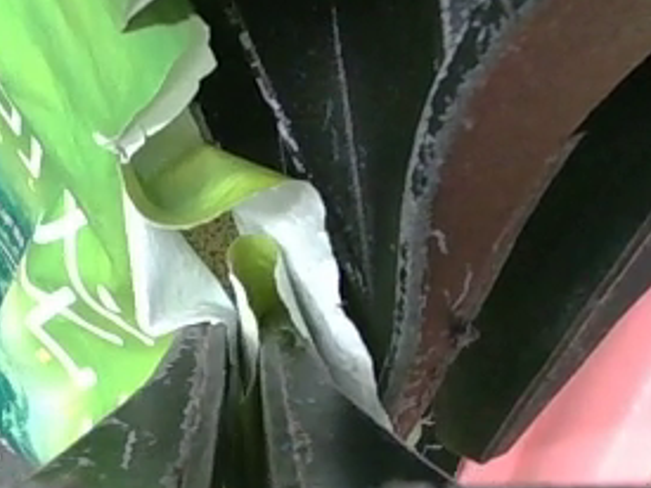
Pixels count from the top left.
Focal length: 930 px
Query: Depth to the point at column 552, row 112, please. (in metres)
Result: Maybe 0.089 metres.
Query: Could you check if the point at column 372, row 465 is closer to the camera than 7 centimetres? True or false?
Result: False
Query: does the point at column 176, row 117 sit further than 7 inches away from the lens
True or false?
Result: False
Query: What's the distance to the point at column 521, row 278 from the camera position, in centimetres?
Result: Depth: 13.8 centimetres.
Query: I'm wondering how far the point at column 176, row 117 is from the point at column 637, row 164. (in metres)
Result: Just about 0.059 metres.
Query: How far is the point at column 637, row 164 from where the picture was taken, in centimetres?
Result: Looks like 11.7 centimetres.
